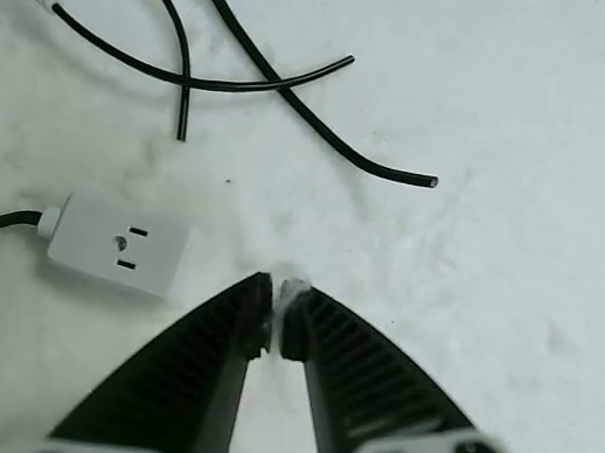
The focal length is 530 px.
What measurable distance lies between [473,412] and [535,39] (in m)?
0.15

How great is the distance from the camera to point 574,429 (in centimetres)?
19.6

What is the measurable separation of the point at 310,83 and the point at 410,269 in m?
0.09

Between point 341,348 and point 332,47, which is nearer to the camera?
point 341,348

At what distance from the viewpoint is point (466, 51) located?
220 millimetres

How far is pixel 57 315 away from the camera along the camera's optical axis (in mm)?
197

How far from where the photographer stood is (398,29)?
0.22m

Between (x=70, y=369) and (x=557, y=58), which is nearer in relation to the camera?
(x=70, y=369)

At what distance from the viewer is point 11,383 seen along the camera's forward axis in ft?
0.63

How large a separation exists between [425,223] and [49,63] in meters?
0.16

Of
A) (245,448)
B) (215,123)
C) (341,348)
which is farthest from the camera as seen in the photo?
(215,123)

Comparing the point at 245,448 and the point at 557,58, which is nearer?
the point at 245,448

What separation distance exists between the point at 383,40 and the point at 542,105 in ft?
0.23

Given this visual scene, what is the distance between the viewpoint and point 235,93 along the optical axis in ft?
0.70

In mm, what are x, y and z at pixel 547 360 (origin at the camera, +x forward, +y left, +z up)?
(200, -93, -51)

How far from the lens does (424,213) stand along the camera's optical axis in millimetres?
208

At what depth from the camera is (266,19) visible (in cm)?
21.9

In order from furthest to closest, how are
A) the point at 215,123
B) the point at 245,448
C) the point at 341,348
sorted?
the point at 215,123, the point at 245,448, the point at 341,348

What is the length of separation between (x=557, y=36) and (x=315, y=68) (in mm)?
104

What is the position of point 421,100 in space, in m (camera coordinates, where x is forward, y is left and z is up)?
(0.216, -0.049, 0.052)

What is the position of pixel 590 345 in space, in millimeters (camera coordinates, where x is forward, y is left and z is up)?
(202, -110, -45)

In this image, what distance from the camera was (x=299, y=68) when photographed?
0.22 m

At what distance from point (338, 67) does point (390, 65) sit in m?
0.02
